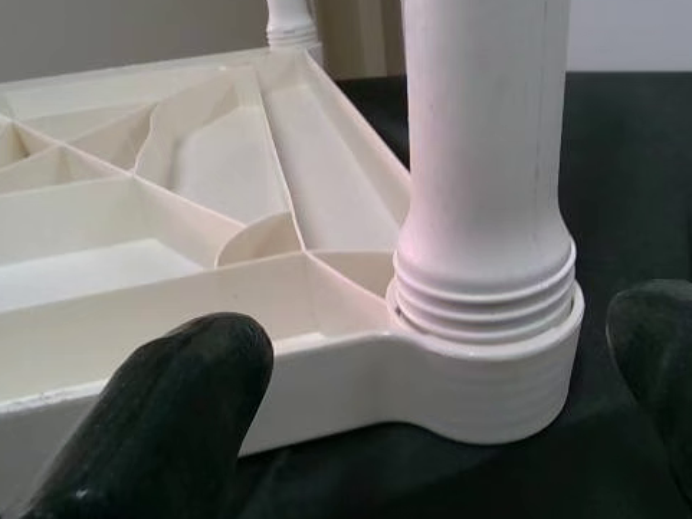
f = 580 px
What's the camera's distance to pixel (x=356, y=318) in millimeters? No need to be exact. 168
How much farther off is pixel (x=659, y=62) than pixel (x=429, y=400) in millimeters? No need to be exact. 245
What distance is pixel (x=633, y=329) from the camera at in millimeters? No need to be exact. 89
